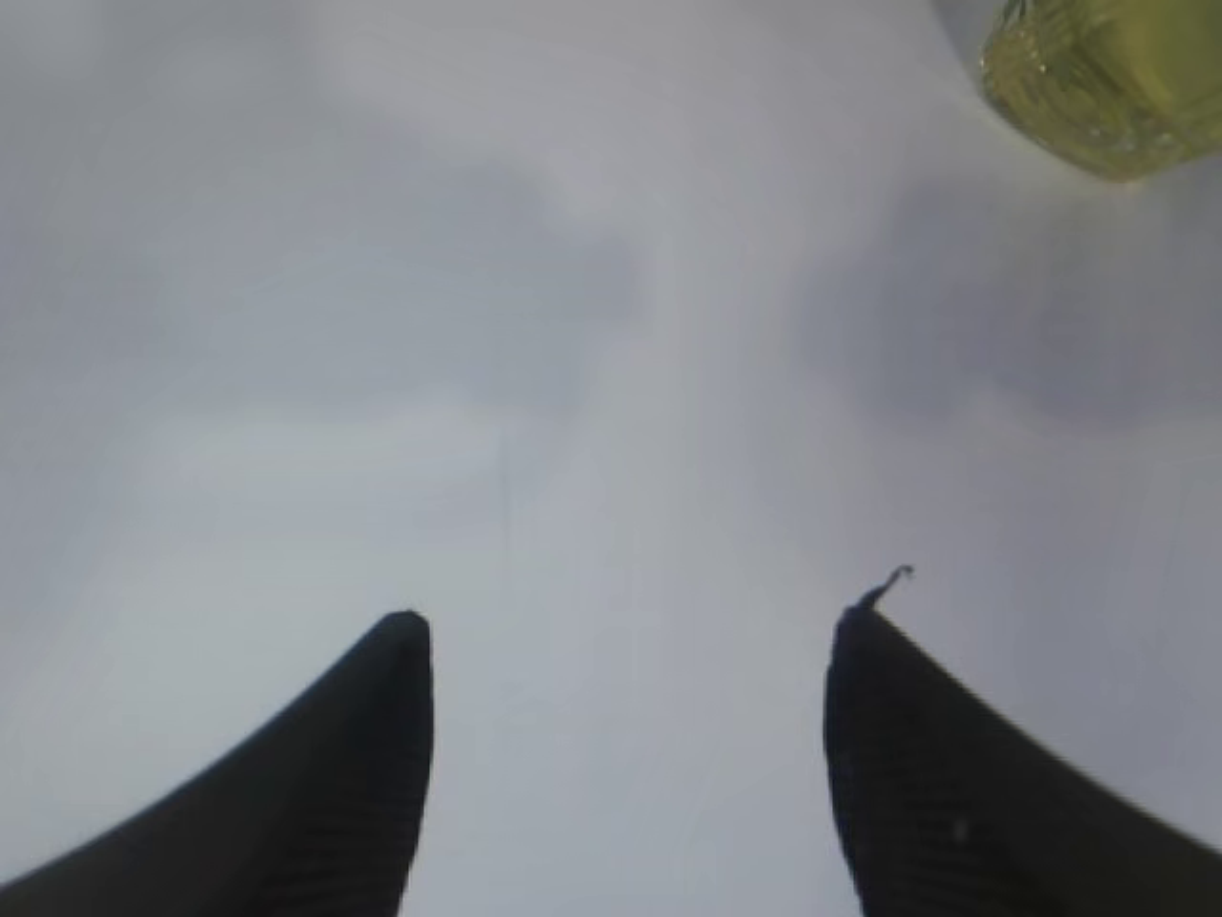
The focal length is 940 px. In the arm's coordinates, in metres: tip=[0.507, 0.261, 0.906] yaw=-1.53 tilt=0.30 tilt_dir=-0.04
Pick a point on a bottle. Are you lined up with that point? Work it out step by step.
Bottle: at (1110, 81)
Where the gripper would land: (609, 509)
Offset right in the image ≈ 0.112 m
Offset up in the image ≈ 0.106 m
Image right, in the arm's axes = (cos(yaw), sin(yaw)) = (cos(-1.53), sin(-1.53)) = (0.041, -0.999)
Image up, in the arm's axes = (-sin(yaw), cos(yaw)) = (0.999, 0.041)
Move = offset right × image right + offset up × image up = 0.112 × (0.041, -0.999) + 0.106 × (0.999, 0.041) = (0.110, -0.108) m
Target = tip + move = (0.507, 0.261) + (0.110, -0.108) = (0.617, 0.153) m
Distance to move = √(0.110² + (-0.108)²) = 0.154 m
Lined up (within 0.02 m)? 0.154 ≥ 0.02, so no
